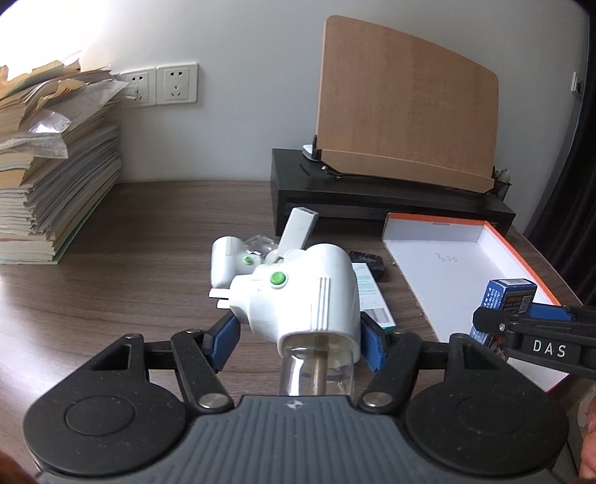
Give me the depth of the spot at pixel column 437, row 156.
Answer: 43.6 cm
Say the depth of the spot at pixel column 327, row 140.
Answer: 40.5 cm
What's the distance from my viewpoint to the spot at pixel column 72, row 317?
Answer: 24.1 cm
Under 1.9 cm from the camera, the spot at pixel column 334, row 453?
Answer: No
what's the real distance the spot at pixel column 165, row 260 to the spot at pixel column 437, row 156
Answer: 47.8 cm
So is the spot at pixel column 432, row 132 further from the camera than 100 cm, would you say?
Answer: No
